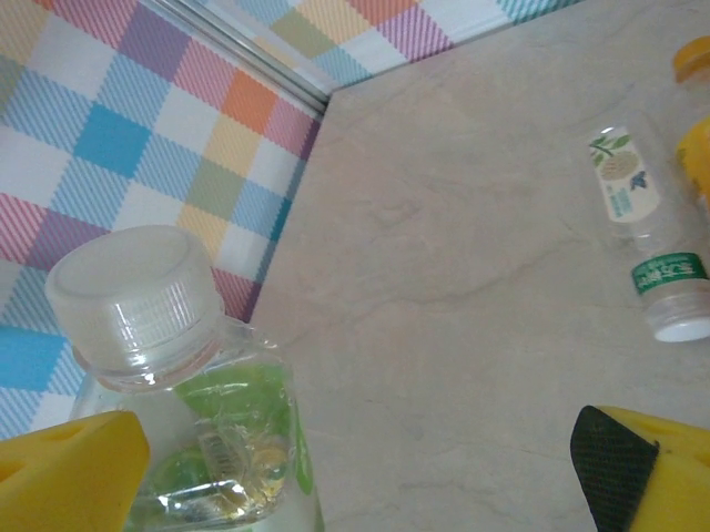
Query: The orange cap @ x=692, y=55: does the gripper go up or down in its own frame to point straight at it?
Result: Up.
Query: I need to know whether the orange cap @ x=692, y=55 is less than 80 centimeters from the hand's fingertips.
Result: Yes.
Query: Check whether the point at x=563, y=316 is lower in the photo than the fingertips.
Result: No.
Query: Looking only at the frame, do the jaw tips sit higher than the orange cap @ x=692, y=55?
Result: No.
